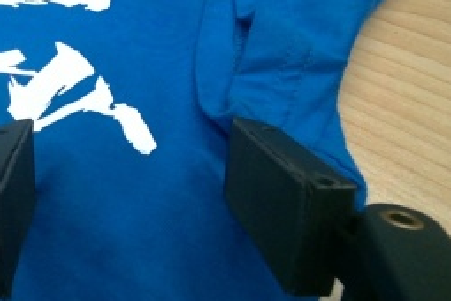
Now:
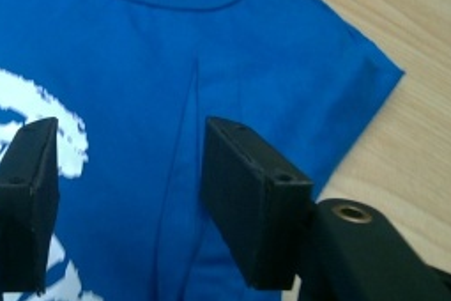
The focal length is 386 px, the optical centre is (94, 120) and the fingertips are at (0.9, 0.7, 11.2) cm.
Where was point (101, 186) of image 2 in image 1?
[131, 13]
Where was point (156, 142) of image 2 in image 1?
out of view
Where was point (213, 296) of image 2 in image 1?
[260, 102]
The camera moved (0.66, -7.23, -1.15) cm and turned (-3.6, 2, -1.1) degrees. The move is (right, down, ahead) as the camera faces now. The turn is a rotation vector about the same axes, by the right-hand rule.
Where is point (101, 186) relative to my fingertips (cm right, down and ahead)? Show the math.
Same point in image 1: (131, 13)
Lens distortion: small
With the camera's turn undone = (131, 13) rotated by (3.6, -2, 1.1) degrees = (120, -13)
Disparity in y = -13 - 186 = -199 px
Pixels from centre = -13 - 120 = -133 px
Depth = (focal length * move down - pixels from centre * move ahead) / disparity = (386 * (-7.23) - (-133) * (-1.15)) / (-199) = (-2790.78 - 152.95) / (-199) = -2943.73 / (-199) = 14.8 cm
Right of the camera = (x - centre x) * depth / focal length = (101 - 94) * 14.8 / 386 = 0.3 cm
Down from the camera = (y - centre y) * depth / focal length = (186 - 120) * 14.8 / 386 = 2.5 cm
Offset = (right, down, depth) - fingertips = (0.3, 2.5, 14.8) - (0.9, 0.7, 11.2) = (-0.6, 1.8, 3.6) cm
Between the fingers? no
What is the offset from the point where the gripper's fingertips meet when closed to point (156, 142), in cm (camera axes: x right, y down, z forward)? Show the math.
Same point in image 1: out of view, so can't triangulate
Estimated depth ≈ 16.0 cm
Right of the camera = (x - centre x) * depth / focal length = (156 - 94) * 16.0 / 386 = 2.6 cm
Down from the camera = (y - centre y) * depth / focal length = (142 - 120) * 16.0 / 386 = 0.9 cm
Offset = (right, down, depth) - fingertips = (2.6, 0.9, 16.0) - (0.9, 0.7, 11.2) = (1.7, 0.2, 4.8) cm
Between the fingers? no
